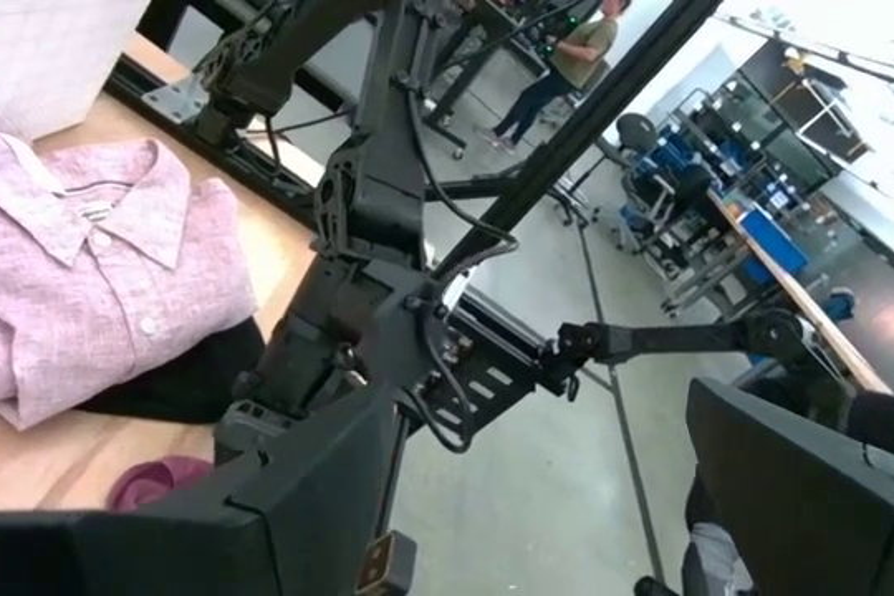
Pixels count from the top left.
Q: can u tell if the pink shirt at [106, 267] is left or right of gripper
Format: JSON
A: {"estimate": "left"}
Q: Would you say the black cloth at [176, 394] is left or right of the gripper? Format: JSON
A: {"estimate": "left"}
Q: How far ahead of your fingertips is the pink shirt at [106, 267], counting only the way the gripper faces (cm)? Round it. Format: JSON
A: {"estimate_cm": 29}
